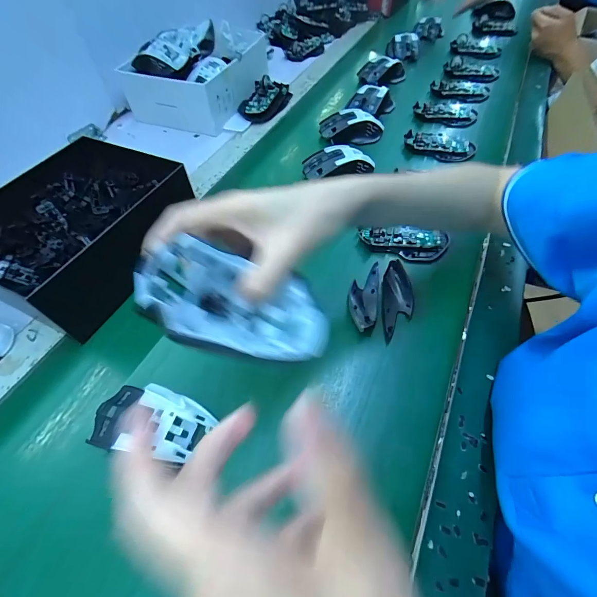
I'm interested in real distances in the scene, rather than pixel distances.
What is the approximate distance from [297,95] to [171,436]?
68.8cm

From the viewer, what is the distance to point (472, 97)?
2.106 ft

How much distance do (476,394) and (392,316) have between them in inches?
4.41

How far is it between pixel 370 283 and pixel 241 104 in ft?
1.57

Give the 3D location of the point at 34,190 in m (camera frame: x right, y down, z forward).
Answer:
(-0.339, -0.138, 0.414)

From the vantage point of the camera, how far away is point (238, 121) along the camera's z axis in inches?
23.94

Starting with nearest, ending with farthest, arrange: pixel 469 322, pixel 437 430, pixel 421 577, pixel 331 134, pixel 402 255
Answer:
pixel 421 577
pixel 437 430
pixel 469 322
pixel 402 255
pixel 331 134

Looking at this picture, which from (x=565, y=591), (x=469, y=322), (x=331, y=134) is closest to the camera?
(x=565, y=591)

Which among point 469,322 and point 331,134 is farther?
point 331,134

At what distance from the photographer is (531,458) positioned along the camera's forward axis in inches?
8.49

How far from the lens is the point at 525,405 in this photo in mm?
245

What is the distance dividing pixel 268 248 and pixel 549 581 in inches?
9.91

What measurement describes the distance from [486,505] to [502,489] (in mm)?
46

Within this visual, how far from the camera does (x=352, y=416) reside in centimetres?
31.1

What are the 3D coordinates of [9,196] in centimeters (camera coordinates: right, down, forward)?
(-35.2, -12.4, 39.3)

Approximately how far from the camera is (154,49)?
55.9cm

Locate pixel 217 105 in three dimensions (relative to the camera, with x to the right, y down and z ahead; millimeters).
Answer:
(-143, -341, 571)

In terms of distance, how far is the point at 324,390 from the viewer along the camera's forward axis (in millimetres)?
322

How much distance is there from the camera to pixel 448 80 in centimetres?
68.3

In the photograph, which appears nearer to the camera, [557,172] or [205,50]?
[557,172]

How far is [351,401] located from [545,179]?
257 millimetres

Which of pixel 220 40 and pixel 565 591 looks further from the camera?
pixel 220 40

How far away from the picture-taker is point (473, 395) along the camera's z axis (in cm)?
31.6
